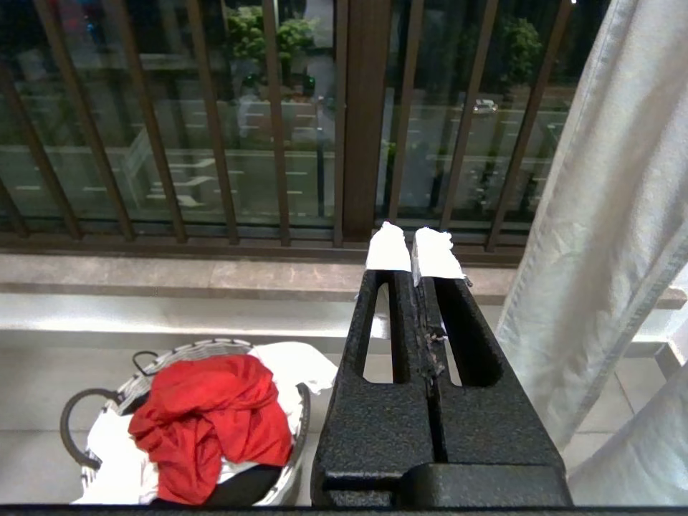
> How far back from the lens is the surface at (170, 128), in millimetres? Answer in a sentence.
It's 1035 millimetres away.
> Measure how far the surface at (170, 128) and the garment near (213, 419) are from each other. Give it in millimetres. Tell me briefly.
Approximately 642 millimetres.
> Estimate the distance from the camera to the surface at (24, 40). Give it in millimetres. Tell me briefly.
919 millimetres.
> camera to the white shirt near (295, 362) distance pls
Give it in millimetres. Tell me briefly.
857 millimetres.
